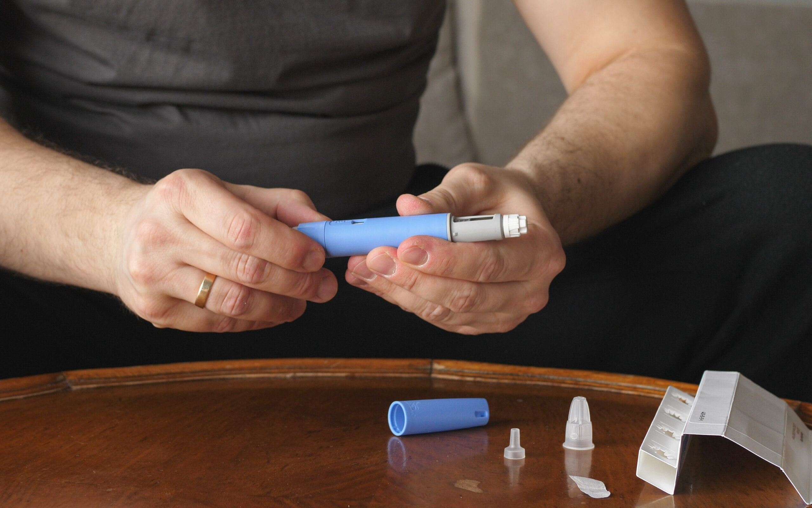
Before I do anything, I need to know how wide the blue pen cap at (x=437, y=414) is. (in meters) 0.02 m
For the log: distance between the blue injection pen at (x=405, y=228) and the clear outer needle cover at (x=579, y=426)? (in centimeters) 15 cm
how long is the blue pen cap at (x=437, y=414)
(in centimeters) 6 cm
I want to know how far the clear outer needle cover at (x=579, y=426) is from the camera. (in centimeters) 54 cm
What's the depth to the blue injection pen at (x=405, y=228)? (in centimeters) 57 cm
